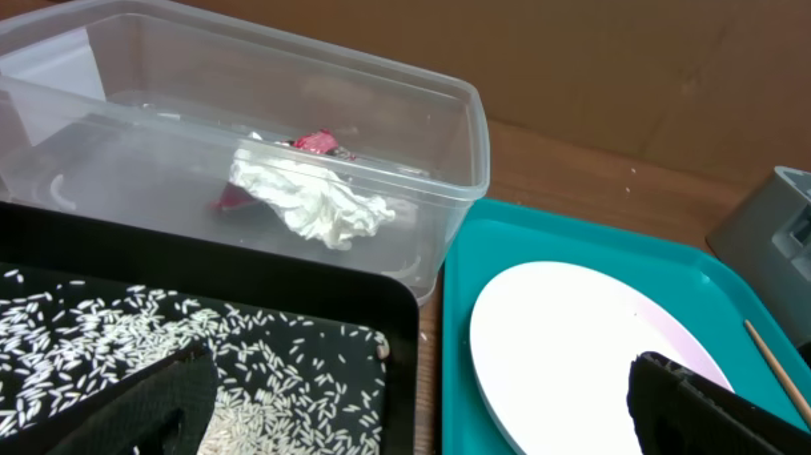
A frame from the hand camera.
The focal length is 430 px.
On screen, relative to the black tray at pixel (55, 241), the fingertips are lower.
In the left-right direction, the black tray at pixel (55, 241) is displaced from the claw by 21 cm to the left.
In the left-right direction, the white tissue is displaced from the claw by 6 cm to the left.
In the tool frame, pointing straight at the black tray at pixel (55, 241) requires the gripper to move down.
